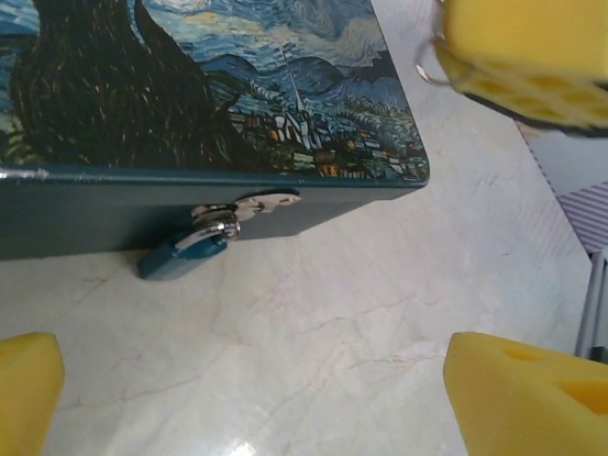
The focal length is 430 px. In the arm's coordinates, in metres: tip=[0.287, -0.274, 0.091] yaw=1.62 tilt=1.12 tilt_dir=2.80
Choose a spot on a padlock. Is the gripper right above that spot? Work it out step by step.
Padlock: at (184, 252)
Where the gripper would land: (116, 387)
Offset right in the image ~ 0.006 m
Offset up in the image ~ 0.041 m
Image right, in the arm's axes = (cos(yaw), sin(yaw)) = (cos(1.62), sin(1.62)) = (-0.049, 0.999)
Image up, in the arm's axes = (-sin(yaw), cos(yaw)) = (-0.999, -0.049)
Move = offset right * image right + offset up * image up = 0.006 * (-0.049, 0.999) + 0.041 * (-0.999, -0.049) = (-0.041, 0.004) m
Goal = tip + move = (0.287, -0.274) + (-0.041, 0.004) = (0.246, -0.270) m
Distance to move = sqrt((-0.041)**2 + 0.004**2) = 0.041 m
Lined up (within 0.02 m)? 0.041 >= 0.02, so no
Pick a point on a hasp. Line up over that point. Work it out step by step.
Hasp: at (254, 202)
Where the gripper would land: (116, 387)
Offset right in the image ~ 0.006 m
Offset up in the image ~ 0.044 m
Image right, in the arm's axes = (cos(yaw), sin(yaw)) = (cos(1.62), sin(1.62)) = (-0.049, 0.999)
Image up, in the arm's axes = (-sin(yaw), cos(yaw)) = (-0.999, -0.049)
Move = offset right * image right + offset up * image up = 0.006 * (-0.049, 0.999) + 0.044 * (-0.999, -0.049) = (-0.044, 0.004) m
Goal = tip + move = (0.287, -0.274) + (-0.044, 0.004) = (0.243, -0.270) m
Distance to move = sqrt((-0.044)**2 + 0.004**2) = 0.044 m
Lined up already (within 0.02 m)? 0.044 >= 0.02, so no
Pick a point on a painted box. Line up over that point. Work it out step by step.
Painted box: at (180, 60)
Where the gripper would land: (116, 387)
Offset right in the image ~ -0.027 m, after correcting for the viewing angle (in raw pixels, the point is right of the landing spot)
Offset up in the image ~ 0.067 m
Image right, in the arm's axes = (cos(yaw), sin(yaw)) = (cos(1.62), sin(1.62)) = (-0.049, 0.999)
Image up, in the arm's axes = (-sin(yaw), cos(yaw)) = (-0.999, -0.049)
Move = offset right * image right + offset up * image up = -0.027 * (-0.049, 0.999) + 0.067 * (-0.999, -0.049) = (-0.066, -0.030) m
Goal = tip + move = (0.287, -0.274) + (-0.066, -0.030) = (0.221, -0.304) m
Distance to move = sqrt((-0.066)**2 + (-0.030)**2) = 0.072 m
Lined up already (within 0.02 m)? 0.072 >= 0.02, so no
